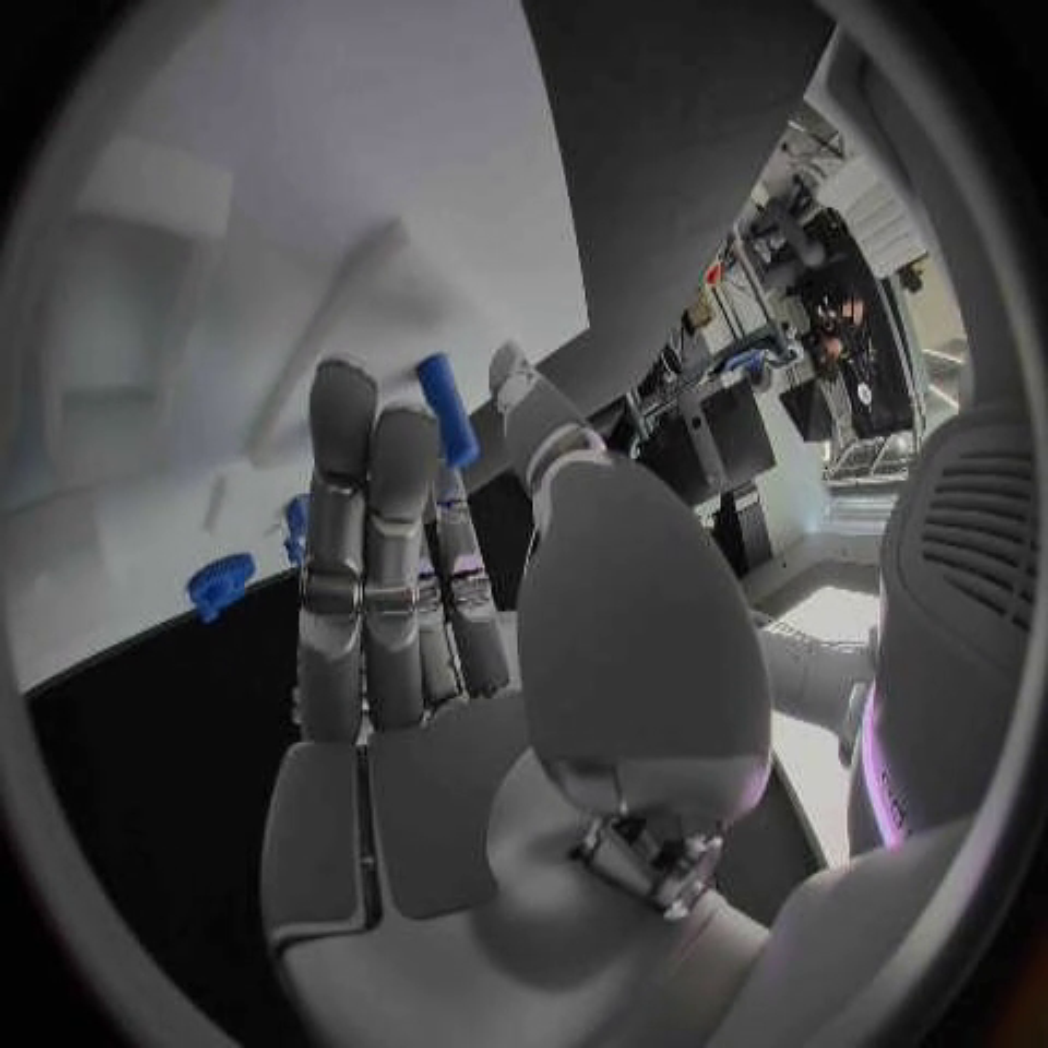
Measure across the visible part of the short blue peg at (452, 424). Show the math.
Actual size ≈ 4.6 cm
Edges: (429, 357), (467, 467)
Size in the image = √((467 - 429)² + (467 - 357)²) = 116 px
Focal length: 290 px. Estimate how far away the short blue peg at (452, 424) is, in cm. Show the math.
Distance = focal length × actual size / size in the image = 290 × 4.6 / 116 = 11.5 cm
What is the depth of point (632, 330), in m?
0.249
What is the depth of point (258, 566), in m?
0.230
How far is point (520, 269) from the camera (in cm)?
10.9
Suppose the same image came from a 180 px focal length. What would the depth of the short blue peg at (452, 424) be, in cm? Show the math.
Distance = focal length × actual size / size in the image = 180 × 4.6 / 116 = 7.1 cm
